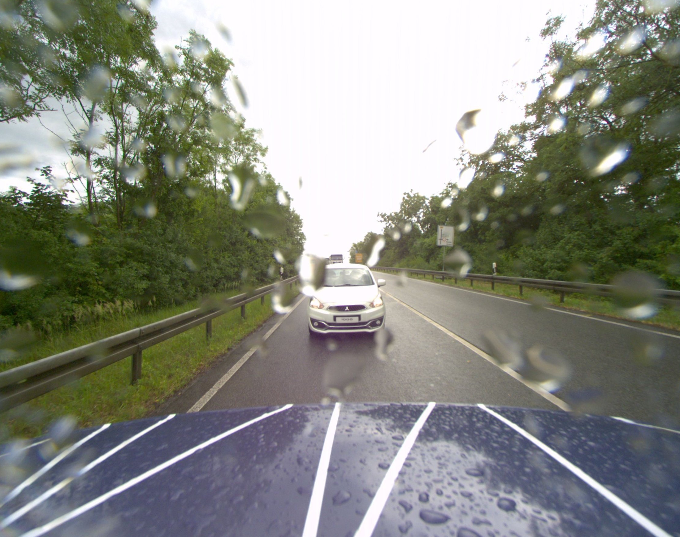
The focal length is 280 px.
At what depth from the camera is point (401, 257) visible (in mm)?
50249

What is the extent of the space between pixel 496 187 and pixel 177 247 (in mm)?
22187

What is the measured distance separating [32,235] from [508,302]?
14.3 meters

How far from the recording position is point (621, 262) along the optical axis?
9.89 m

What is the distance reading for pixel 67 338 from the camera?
19.8ft

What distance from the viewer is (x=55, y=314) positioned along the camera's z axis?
5511 mm

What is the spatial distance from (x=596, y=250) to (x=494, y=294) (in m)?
4.19

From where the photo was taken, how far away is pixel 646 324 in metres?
6.36

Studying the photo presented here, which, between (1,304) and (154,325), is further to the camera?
(154,325)

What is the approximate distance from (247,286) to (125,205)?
758cm

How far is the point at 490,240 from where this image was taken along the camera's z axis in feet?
69.6

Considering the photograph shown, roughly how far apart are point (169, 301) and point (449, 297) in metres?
11.0

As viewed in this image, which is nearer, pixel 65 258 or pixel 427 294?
pixel 65 258

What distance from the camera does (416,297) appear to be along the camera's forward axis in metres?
12.2

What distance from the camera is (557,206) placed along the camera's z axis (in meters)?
13.3

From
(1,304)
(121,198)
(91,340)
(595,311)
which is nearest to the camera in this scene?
(1,304)

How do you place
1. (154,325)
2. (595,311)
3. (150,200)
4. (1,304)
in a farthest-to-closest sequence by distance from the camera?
(150,200) > (595,311) > (154,325) > (1,304)

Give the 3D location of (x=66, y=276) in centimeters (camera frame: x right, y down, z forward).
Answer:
(-609, 18, 615)

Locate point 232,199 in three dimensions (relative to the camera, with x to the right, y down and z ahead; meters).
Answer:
(-8.20, -5.29, 21.10)

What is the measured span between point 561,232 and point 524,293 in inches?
131

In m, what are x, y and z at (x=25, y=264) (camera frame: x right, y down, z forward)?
(-6.16, -0.07, 5.41)

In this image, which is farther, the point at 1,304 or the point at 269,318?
the point at 269,318

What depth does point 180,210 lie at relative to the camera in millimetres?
11244
